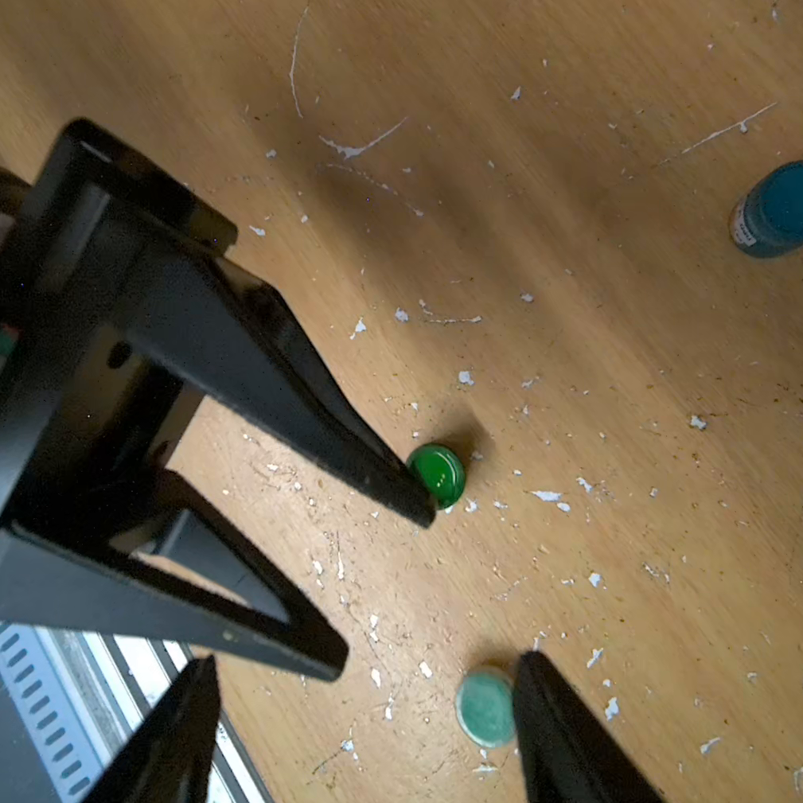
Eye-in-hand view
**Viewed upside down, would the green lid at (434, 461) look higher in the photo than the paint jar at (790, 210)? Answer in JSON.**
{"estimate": "yes"}

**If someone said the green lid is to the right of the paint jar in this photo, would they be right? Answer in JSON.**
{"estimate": "no"}

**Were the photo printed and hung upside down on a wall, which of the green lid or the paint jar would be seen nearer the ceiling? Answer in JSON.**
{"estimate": "the green lid"}

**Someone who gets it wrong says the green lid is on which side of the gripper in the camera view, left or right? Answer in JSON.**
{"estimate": "left"}

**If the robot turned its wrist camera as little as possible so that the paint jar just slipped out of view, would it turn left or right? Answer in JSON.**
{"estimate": "left"}

